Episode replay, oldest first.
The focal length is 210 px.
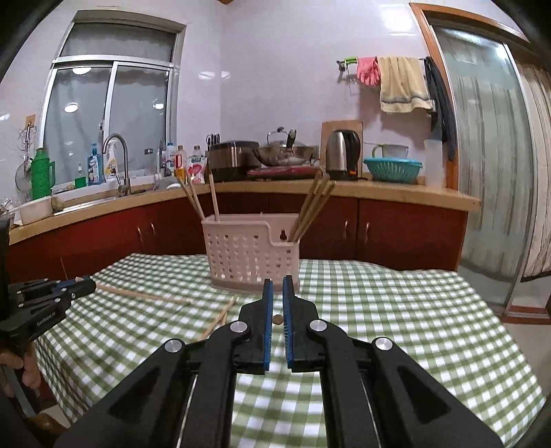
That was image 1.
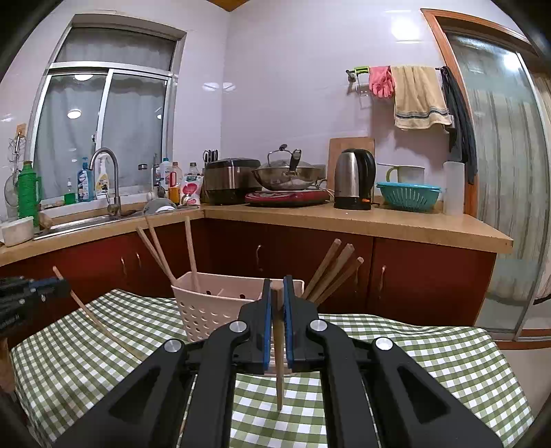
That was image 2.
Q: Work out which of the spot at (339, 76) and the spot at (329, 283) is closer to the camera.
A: The spot at (329, 283).
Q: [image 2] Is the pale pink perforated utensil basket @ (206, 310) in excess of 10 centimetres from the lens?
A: Yes.
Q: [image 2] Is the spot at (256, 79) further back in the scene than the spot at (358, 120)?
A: Yes.
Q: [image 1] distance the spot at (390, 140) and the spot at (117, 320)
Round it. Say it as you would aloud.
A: One hundred thirty-five centimetres.
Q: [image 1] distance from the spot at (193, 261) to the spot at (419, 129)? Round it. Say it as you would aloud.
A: One hundred twenty-four centimetres.
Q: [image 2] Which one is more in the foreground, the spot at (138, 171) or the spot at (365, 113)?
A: The spot at (365, 113).
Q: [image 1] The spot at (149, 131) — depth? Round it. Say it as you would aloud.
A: One hundred thirty-two centimetres.
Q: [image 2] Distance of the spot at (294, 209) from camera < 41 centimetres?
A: No.
